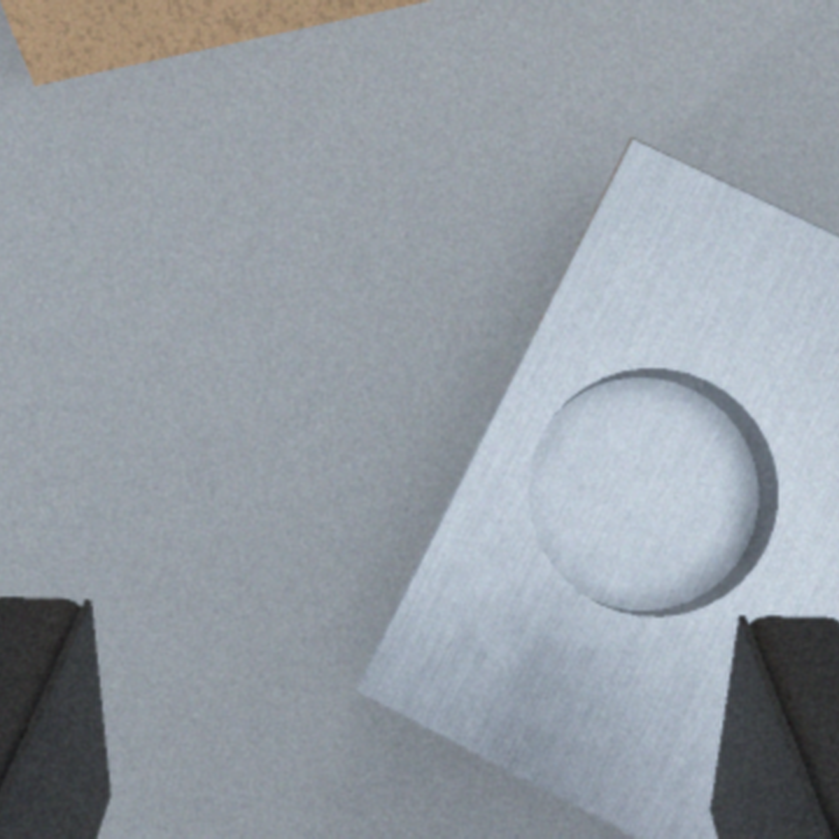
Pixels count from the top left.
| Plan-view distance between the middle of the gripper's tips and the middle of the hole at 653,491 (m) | 0.040 |
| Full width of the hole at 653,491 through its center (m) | 0.037 |
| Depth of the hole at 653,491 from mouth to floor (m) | 0.014 |
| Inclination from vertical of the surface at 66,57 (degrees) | 43 |
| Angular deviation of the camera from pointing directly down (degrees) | 5 |
